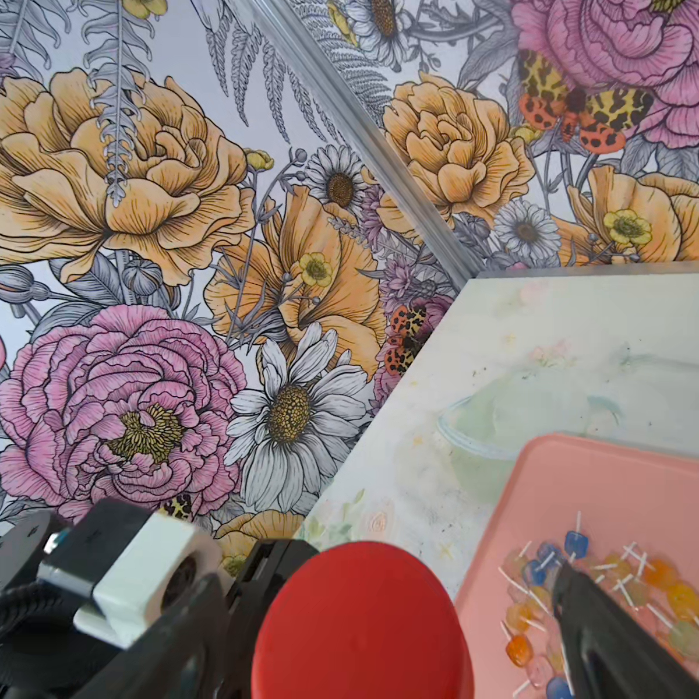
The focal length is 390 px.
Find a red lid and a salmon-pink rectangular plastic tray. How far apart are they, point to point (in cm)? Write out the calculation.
Red lid: pixel (359, 632), depth ≈ 8.7 cm
Salmon-pink rectangular plastic tray: pixel (681, 505), depth ≈ 34.8 cm
Difference in the image plane ≈ 27.1 cm
Depth difference = 34.8 - 8.7 = 26.1 cm
Total distance = sqrt(difference in the image plane^2 + depth difference^2) = sqrt(27.1^2 + 26.1^2) = 37.6 cm
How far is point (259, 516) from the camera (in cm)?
71.9
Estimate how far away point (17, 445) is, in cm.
54.1
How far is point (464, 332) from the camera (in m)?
0.73
